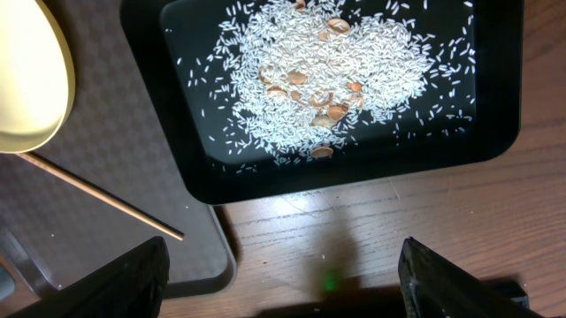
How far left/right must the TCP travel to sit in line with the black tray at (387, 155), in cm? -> 9.6cm right, approximately.
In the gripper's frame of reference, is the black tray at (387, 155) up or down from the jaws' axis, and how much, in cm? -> It's 3.5cm down.
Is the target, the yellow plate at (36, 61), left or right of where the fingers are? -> Easy: left.
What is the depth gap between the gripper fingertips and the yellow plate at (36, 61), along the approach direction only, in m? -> 0.218m more.
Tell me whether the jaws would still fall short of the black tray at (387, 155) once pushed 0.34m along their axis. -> no
